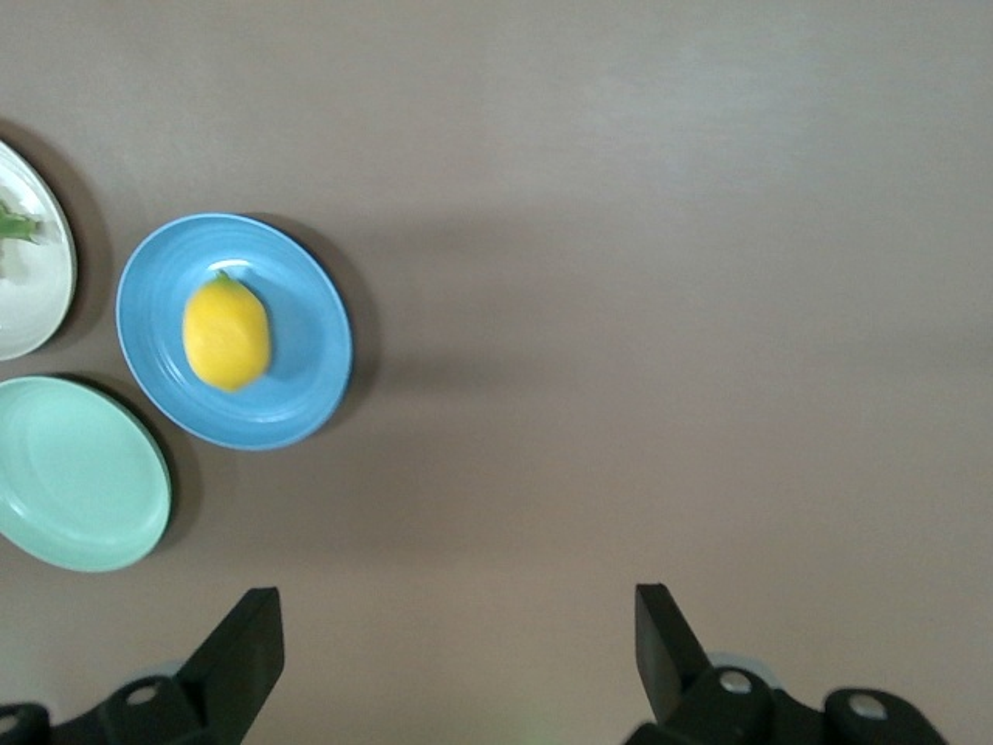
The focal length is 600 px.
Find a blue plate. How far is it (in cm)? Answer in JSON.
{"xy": [273, 412], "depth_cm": 52.4}
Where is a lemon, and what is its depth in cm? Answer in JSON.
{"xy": [225, 322], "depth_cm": 45.9}
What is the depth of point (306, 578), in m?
0.59
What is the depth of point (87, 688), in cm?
67.4
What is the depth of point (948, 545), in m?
0.51
